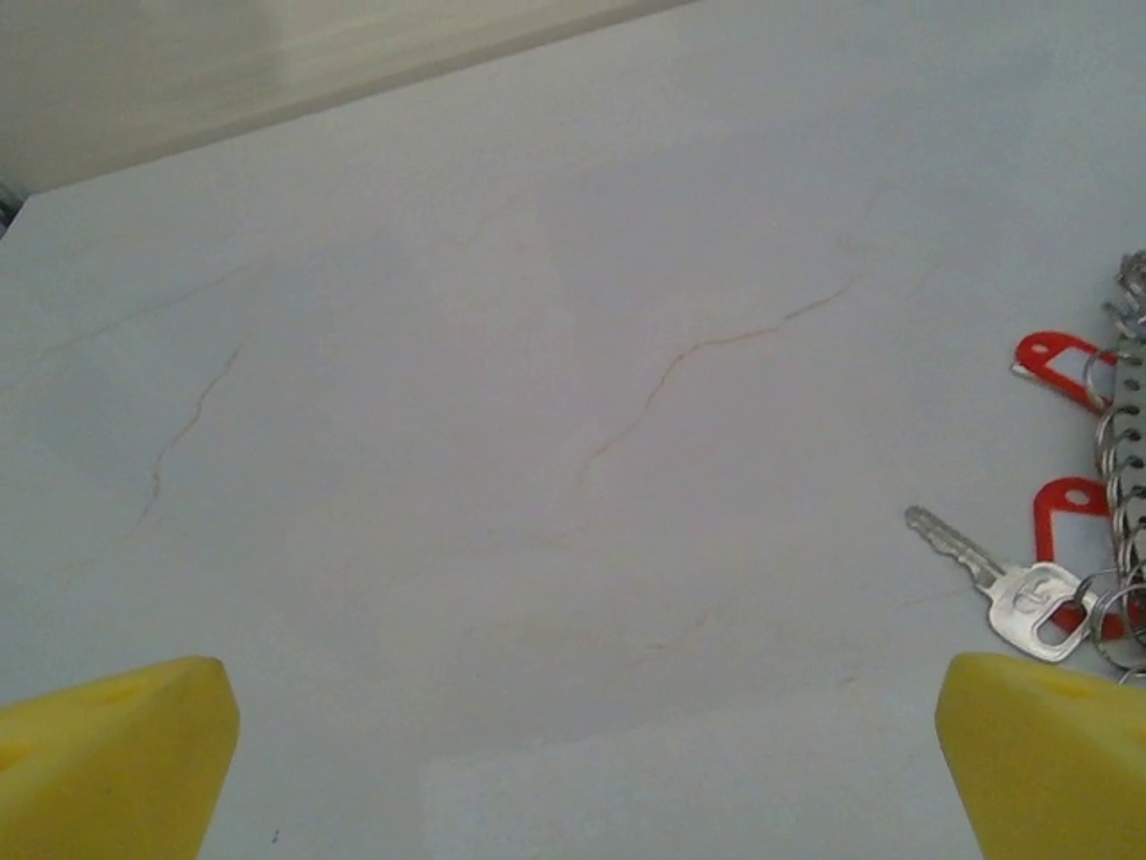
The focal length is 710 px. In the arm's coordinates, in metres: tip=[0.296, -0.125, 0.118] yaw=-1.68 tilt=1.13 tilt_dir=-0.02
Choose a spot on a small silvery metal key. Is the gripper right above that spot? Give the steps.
Small silvery metal key: pixel (1025, 595)
Going straight down, the gripper lands at: (669, 831)
Error right in the picture ≈ 0.101 m
Error up in the picture ≈ 0.051 m
Picture right, in the arm's axes = (cos(yaw), sin(yaw)) = (cos(-1.68), sin(-1.68)) = (-0.109, -0.994)
Picture up, in the arm's axes = (-sin(yaw), cos(yaw)) = (0.994, -0.109)
Move = error right × picture right + error up × picture up = 0.101 × (-0.109, -0.994) + 0.051 × (0.994, -0.109) = (0.040, -0.106) m
Target = tip + move = (0.296, -0.125) + (0.040, -0.106) = (0.336, -0.231) m
Length of the move = √(0.040² + (-0.106)²) = 0.113 m
Lined up (within 0.02 m)? 0.113 ≥ 0.02, so no
